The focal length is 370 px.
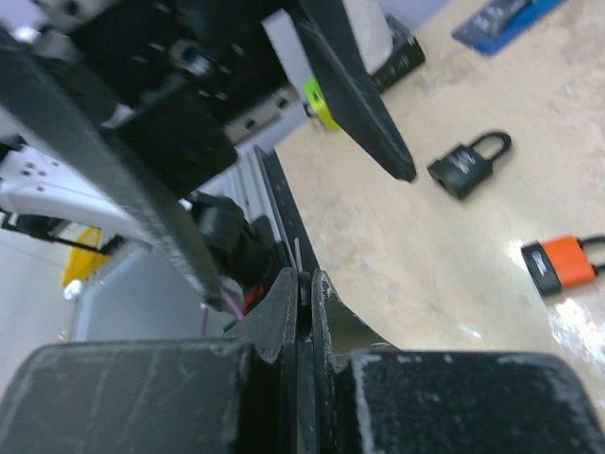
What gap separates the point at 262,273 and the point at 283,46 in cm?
37.8

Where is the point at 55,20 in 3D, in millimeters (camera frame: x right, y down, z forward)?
(-94, -78, 135)

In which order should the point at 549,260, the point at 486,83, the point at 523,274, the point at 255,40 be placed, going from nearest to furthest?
the point at 255,40
the point at 549,260
the point at 523,274
the point at 486,83

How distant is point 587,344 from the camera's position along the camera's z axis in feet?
0.941

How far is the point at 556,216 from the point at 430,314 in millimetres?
150

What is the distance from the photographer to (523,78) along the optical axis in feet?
1.459

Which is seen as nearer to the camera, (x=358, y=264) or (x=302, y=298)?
(x=302, y=298)

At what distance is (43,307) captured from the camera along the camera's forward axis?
8.243 ft

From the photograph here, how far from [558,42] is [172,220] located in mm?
513

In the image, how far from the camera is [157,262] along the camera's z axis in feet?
2.449

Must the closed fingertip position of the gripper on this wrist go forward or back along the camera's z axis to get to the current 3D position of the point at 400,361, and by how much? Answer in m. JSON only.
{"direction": "back", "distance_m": 0.117}

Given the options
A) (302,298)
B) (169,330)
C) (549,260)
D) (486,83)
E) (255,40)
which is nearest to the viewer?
(302,298)

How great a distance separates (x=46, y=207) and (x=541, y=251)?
0.497 m

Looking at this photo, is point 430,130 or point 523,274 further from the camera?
point 430,130

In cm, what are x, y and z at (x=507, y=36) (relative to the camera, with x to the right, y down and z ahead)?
(26.2, -26.1, 48.8)

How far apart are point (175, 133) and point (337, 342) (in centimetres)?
13.3

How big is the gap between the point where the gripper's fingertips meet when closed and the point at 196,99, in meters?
0.092

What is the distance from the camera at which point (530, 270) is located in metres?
0.317

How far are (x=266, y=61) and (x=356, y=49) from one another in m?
0.060

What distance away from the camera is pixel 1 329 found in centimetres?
224.6

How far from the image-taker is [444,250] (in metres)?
0.398

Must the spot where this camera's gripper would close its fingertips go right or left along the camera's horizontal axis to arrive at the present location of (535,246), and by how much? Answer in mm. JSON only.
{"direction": "right", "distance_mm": 199}

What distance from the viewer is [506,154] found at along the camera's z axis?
1.342ft

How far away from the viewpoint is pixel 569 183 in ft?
1.161

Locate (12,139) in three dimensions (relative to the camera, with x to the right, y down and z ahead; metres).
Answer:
(-0.311, -0.098, 0.385)

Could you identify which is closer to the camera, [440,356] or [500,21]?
[440,356]

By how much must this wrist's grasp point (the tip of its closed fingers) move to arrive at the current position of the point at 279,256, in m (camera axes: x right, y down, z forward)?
(-0.043, 0.017, 0.390)
